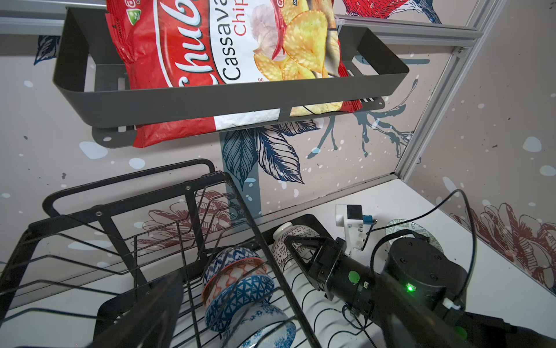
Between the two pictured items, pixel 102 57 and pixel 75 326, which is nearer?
pixel 102 57

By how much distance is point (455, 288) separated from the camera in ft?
0.611

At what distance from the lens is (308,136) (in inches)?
19.80

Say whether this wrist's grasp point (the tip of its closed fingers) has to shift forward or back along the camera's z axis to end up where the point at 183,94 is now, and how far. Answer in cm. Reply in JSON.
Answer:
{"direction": "forward", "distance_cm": 8.1}

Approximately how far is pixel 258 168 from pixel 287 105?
26.5 centimetres

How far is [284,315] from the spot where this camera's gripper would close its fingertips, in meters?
0.232

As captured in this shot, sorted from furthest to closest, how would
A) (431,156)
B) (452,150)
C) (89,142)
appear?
(431,156) > (452,150) > (89,142)

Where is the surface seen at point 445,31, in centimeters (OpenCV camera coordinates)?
(36.8, -28.1, 42.4)

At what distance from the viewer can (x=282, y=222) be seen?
21.17 inches

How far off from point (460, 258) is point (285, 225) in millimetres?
443

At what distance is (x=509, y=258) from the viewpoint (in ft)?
1.751

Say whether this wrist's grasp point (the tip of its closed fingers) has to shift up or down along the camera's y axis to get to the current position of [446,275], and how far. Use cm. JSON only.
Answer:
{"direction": "down", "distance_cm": 4.8}

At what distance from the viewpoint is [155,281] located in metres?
0.338

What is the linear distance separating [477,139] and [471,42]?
235 millimetres

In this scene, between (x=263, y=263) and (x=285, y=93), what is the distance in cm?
26.4

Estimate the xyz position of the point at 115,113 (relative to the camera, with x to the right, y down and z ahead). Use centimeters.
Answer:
(-13.7, -4.4, 16.6)

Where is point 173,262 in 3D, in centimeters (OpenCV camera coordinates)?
(-22.7, 18.9, 42.6)

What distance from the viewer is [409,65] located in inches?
19.87

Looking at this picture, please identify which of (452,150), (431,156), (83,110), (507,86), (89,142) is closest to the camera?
(83,110)

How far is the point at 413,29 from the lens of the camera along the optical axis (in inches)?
15.17

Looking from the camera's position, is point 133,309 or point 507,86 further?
point 507,86

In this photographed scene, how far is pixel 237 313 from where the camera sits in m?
0.275

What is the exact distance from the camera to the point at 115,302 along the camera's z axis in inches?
12.11

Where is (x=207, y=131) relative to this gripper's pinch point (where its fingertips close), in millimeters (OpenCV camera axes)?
(-76, -90, 121)

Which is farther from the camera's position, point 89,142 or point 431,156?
point 431,156

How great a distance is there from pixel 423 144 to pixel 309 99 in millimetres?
634
